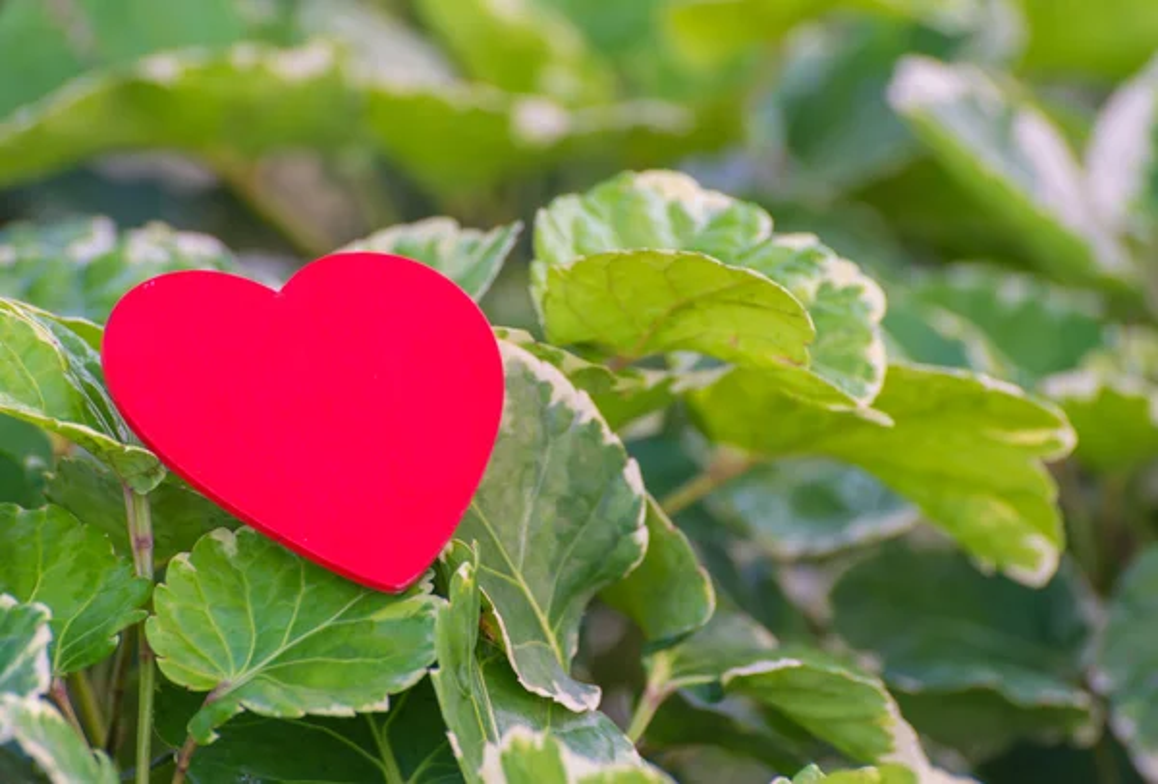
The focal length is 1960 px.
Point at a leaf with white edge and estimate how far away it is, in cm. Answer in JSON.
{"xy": [923, 454], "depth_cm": 34.5}
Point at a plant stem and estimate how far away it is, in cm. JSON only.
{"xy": [707, 481], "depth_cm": 36.7}
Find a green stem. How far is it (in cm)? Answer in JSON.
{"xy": [89, 709], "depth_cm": 30.5}
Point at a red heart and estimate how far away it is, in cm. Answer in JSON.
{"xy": [319, 404], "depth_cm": 28.7}
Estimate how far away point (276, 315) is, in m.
0.293
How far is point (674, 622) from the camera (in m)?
0.310
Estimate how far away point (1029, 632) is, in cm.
42.8
